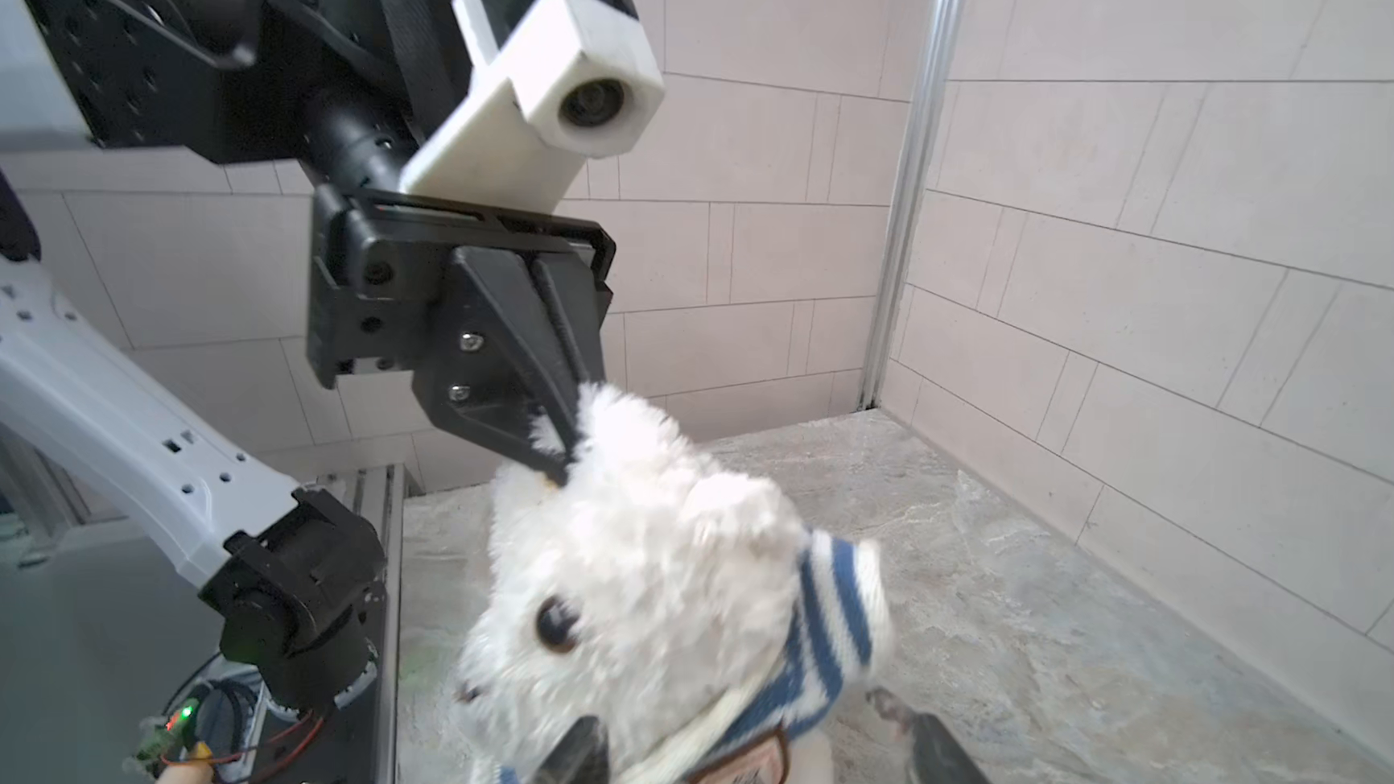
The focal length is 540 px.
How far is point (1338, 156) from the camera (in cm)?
44.2
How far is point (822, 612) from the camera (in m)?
0.149
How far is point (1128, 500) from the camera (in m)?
0.625
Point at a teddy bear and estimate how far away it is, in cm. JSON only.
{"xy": [678, 616], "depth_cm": 13.2}
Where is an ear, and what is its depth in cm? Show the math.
Location: (737, 513)
Edges: (683, 507), (800, 519)
Size in the image = √((800 − 683)² + (519 − 507)²) = 118 px
Physical size ≈ 3.1 cm
Distance from the camera = focal length × physical size ÷ size in the image = 540 × 3.1 ÷ 118 = 14.2 cm
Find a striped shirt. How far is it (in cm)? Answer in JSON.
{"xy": [807, 684], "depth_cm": 14.5}
